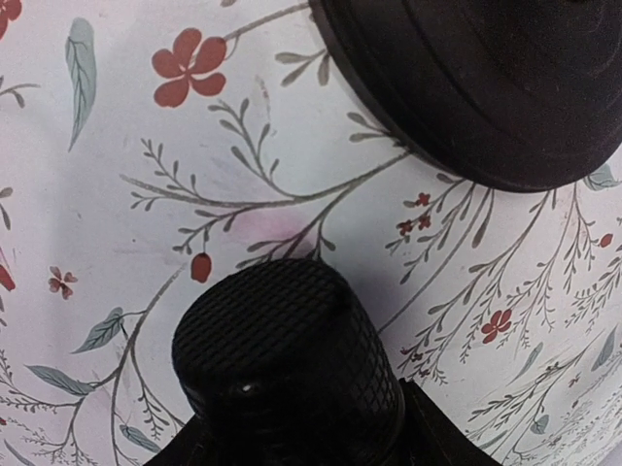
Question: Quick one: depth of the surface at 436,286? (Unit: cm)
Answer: about 9 cm

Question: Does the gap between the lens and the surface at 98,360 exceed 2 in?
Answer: yes

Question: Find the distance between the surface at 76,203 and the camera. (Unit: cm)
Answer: about 7 cm

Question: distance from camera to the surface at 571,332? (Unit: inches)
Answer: about 5 in

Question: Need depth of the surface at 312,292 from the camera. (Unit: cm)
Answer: about 7 cm

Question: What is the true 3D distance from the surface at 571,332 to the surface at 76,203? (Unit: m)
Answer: about 0.19 m

